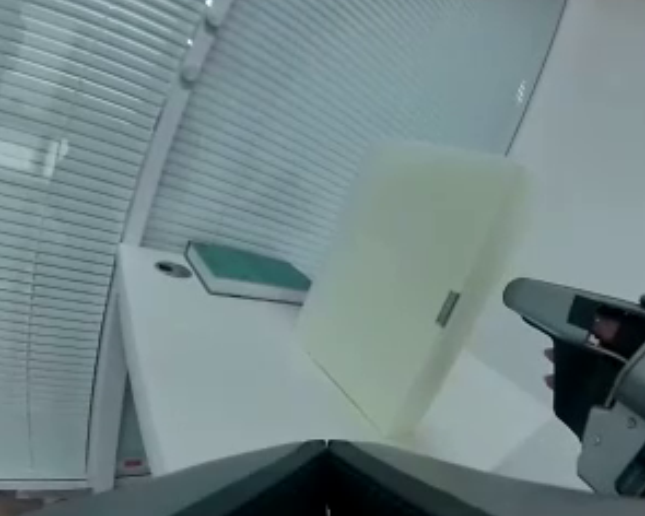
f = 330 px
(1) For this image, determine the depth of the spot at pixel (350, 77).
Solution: The spot at pixel (350, 77) sits about 28.7 inches away.
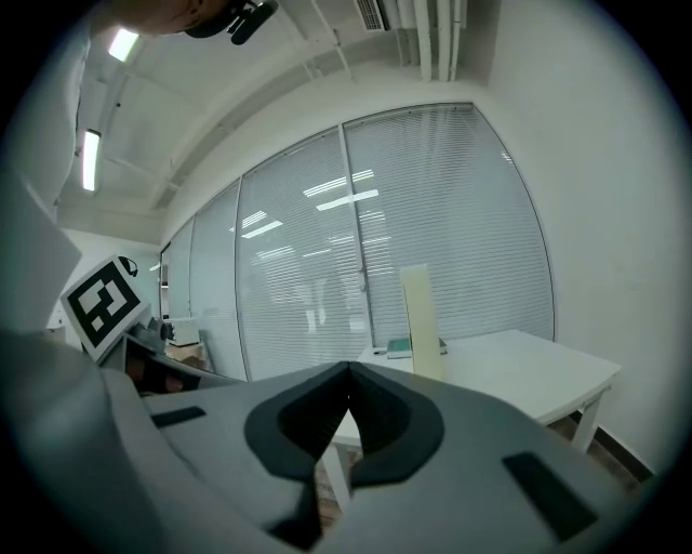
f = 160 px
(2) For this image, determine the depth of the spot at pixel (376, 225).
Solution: The spot at pixel (376, 225) sits about 36.1 inches away.
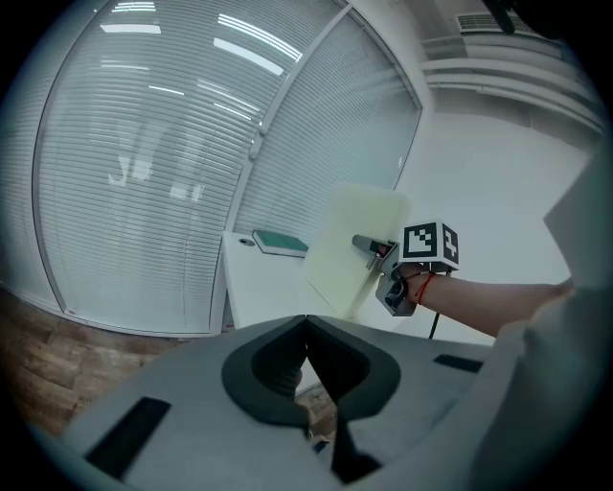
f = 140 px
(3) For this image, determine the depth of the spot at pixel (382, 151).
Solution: The spot at pixel (382, 151) sits about 33.9 inches away.
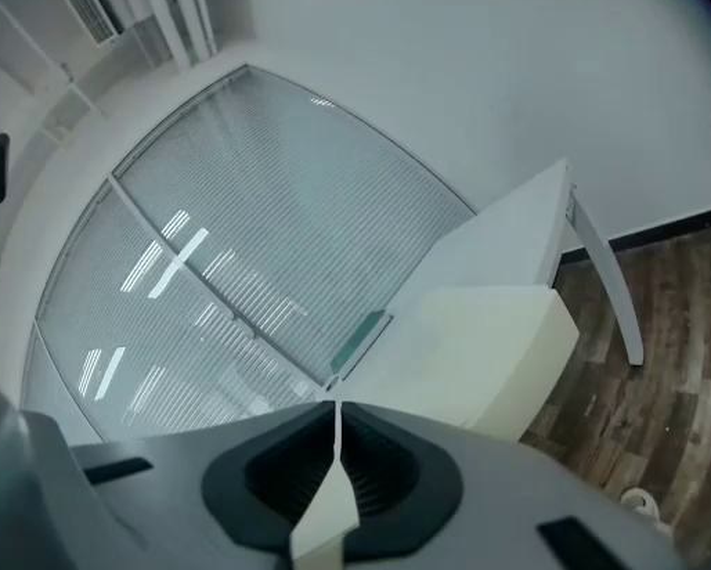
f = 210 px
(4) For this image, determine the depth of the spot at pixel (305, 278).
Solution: The spot at pixel (305, 278) sits about 31.5 inches away.
